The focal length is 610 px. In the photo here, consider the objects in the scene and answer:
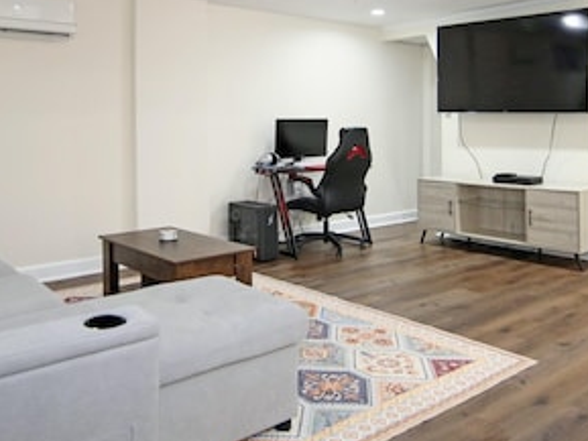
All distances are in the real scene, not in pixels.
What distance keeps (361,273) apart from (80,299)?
2003 mm

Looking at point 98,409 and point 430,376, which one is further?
point 430,376

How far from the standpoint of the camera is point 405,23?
245 inches

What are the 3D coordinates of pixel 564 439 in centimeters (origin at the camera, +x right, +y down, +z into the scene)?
(99, 79, 233)

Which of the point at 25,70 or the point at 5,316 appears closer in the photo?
the point at 5,316

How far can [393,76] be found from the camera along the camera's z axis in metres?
6.76

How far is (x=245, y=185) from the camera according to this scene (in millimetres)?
5741

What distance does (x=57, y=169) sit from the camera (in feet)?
15.1

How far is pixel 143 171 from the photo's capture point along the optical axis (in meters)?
4.92

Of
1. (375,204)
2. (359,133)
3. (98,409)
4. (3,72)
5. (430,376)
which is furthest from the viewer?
(375,204)

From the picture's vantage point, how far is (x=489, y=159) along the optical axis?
5793 millimetres

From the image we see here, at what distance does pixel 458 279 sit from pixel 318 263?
3.78ft

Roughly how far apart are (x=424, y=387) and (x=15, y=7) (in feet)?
11.7

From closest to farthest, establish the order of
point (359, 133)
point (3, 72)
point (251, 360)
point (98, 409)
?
point (98, 409)
point (251, 360)
point (3, 72)
point (359, 133)

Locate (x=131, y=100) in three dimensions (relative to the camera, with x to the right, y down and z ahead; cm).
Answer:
(-132, -99, 488)

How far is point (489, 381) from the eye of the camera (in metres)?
2.82

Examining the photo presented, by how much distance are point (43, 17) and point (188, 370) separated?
3.26m

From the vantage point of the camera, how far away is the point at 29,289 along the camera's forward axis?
274cm

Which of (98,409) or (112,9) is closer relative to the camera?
(98,409)

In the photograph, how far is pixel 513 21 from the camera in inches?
202

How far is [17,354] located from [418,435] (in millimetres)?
1468

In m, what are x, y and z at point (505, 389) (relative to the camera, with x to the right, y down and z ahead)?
(0.92, 0.72, 2.74)

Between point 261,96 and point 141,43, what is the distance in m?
1.34
